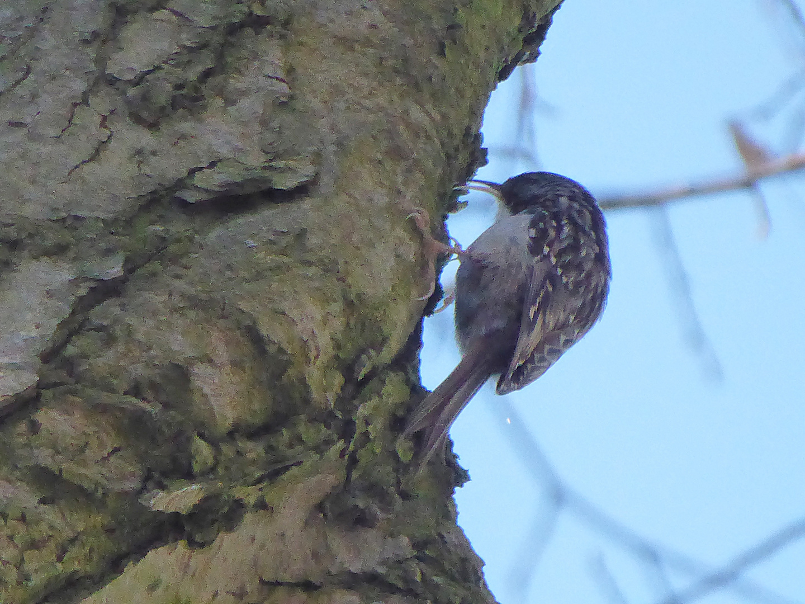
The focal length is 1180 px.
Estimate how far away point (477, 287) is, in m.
0.384
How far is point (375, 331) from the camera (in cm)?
26.9
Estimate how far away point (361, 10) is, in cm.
27.7
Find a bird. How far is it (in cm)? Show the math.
Pixel: (519, 295)
Opposite edges: (422, 466), (577, 184)
Apparent size = √((577 − 422)² + (466 − 184)²) = 322 px
Physical size ≈ 10.5 cm
Distance = focal length × physical size / apparent size = 1180 × 10.5 / 322 = 38.5 cm
